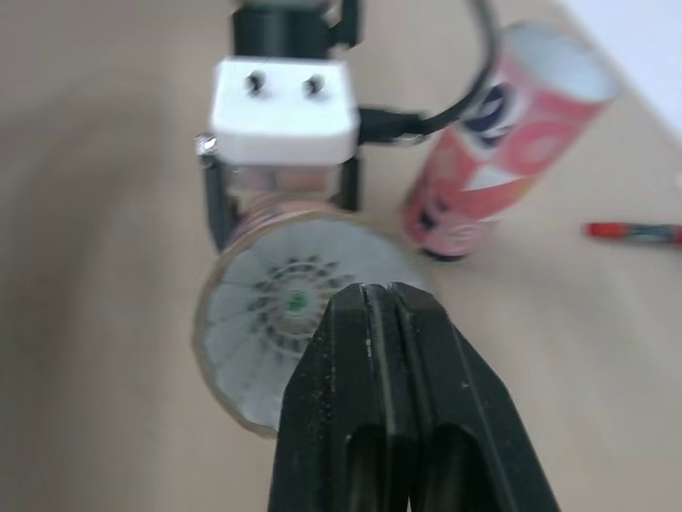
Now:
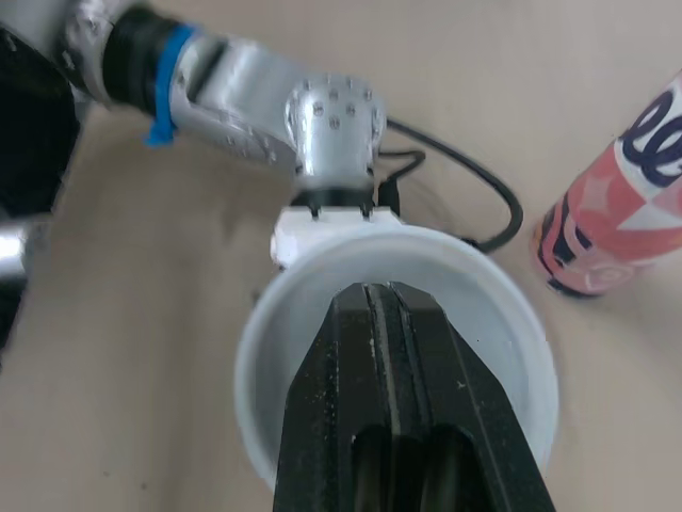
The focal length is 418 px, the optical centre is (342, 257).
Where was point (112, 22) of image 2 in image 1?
out of view
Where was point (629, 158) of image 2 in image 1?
[462, 129]
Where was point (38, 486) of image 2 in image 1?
out of view
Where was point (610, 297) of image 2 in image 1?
[471, 257]
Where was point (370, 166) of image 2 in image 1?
moved
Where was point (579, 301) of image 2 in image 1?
[446, 263]
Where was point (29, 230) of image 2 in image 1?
out of view
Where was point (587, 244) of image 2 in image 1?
[444, 210]
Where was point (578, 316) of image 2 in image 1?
[448, 277]
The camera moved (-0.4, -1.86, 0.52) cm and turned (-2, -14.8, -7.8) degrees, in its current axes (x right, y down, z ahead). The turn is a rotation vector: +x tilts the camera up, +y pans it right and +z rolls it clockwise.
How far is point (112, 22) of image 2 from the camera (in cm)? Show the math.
Same point in image 1: out of view, so can't triangulate
Depth by eye ≈ 21.4 cm
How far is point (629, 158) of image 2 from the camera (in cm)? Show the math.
Same point in image 1: (462, 129)
Lens distortion: small
Corrected for the turn = (462, 129) rotated by (2, 14.8, 7.8) degrees = (614, 124)
Shift in y = 124 - 158 = -34 px
Pixels from centre = 124 - 257 = -133 px
Depth = (focal length * move down - pixels from centre * move ahead) / shift = (418 * (-1.86) - (-133) * 0.52) / (-34) = (-777.48 - (-69.16)) / (-34) = -708.32 / (-34) = 20.8 cm
